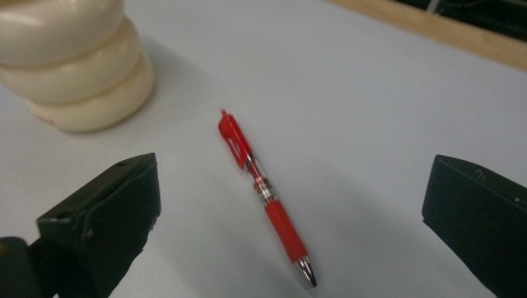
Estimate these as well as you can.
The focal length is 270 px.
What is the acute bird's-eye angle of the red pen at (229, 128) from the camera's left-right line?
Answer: Approx. 63 degrees
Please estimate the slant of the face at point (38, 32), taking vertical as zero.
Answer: Approx. 21 degrees
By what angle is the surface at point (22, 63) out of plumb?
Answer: Approx. 14 degrees
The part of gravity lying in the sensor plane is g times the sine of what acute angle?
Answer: Approx. 36 degrees
